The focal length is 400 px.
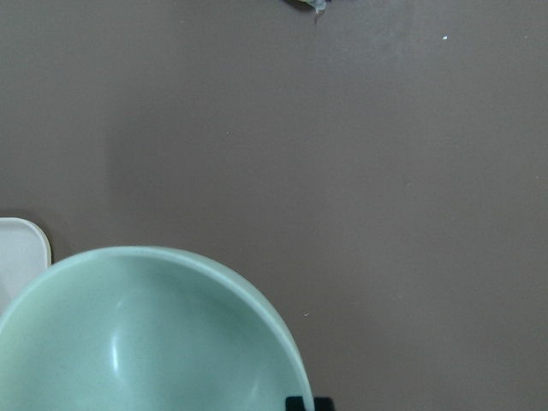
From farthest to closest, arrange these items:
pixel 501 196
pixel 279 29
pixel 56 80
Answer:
pixel 56 80
pixel 279 29
pixel 501 196

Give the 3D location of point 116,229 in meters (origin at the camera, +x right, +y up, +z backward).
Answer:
(-0.144, -0.023, -0.362)

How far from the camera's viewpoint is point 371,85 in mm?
329

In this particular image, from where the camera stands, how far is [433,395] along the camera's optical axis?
1.062 ft

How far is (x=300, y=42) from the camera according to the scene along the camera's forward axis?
1.104 ft

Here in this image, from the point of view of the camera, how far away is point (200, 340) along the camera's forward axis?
0.20 meters

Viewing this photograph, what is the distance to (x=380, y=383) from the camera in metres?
0.33

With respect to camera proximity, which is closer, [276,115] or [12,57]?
[276,115]

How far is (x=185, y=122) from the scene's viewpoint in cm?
35.2

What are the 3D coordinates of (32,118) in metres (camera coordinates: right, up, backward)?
(-0.229, 0.081, -0.373)

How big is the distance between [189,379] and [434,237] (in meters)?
0.22

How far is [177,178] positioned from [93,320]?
17.9 cm

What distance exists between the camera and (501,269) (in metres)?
0.32

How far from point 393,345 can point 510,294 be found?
0.10 meters

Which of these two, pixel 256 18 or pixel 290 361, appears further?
pixel 256 18

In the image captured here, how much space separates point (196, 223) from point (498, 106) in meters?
0.27

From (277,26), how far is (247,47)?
31 millimetres

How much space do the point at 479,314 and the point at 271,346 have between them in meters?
0.21

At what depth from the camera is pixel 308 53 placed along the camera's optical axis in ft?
1.10

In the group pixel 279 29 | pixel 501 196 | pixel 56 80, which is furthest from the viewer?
pixel 56 80

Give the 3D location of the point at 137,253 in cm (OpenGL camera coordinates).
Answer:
(-6.6, -2.3, -18.9)

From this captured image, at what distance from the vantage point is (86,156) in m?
0.36

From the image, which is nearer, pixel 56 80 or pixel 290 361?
pixel 290 361
